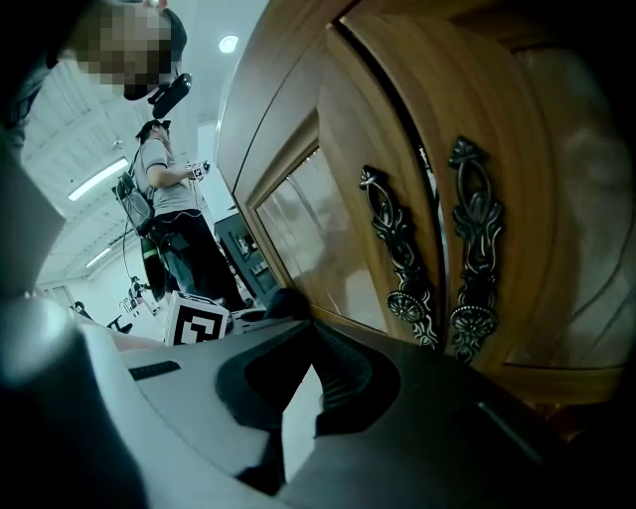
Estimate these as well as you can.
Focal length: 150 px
nearest pick (the point at x=340, y=156, the point at x=286, y=203)	point at x=340, y=156
the point at x=316, y=134 depth (from camera) (cm)	8
the point at x=350, y=178 z distance from camera (cm)	8
camera depth of the point at x=368, y=343 (cm)	7
